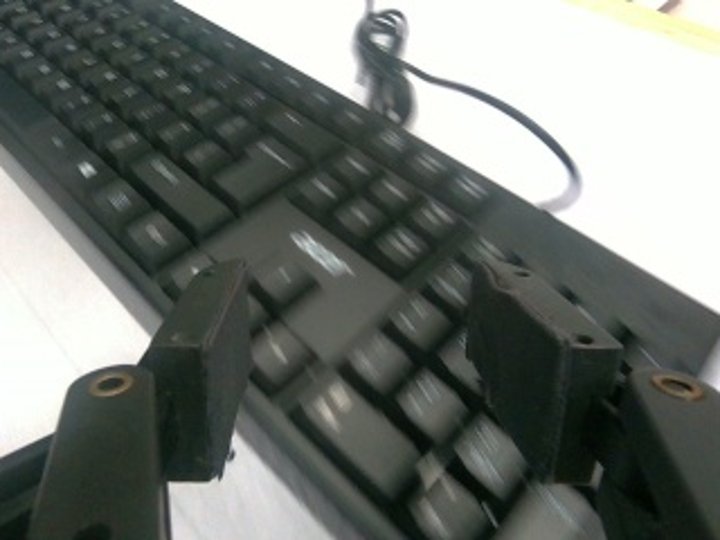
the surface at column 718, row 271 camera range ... 214 millimeters
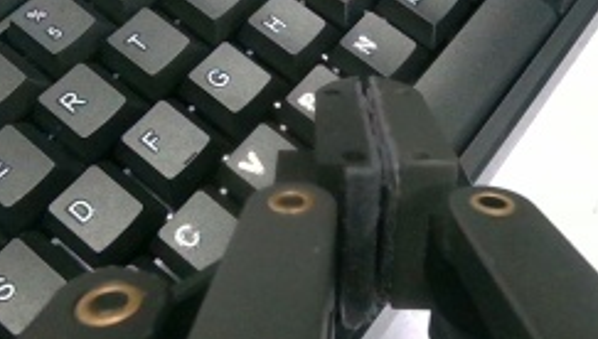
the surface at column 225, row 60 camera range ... 116 millimeters
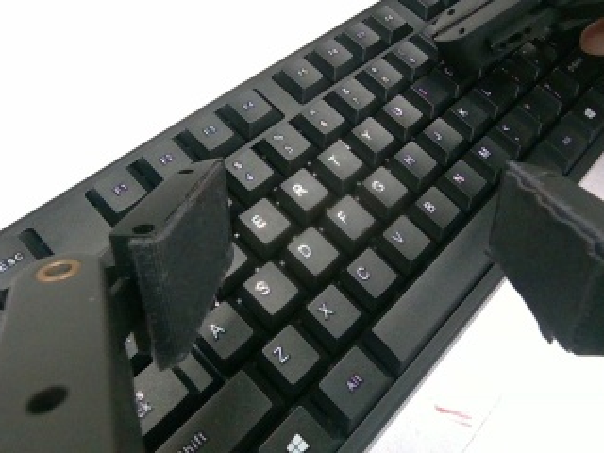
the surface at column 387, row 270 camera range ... 139 millimeters
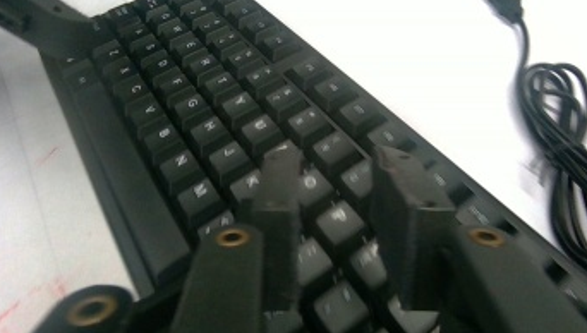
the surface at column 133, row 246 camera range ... 146 millimeters
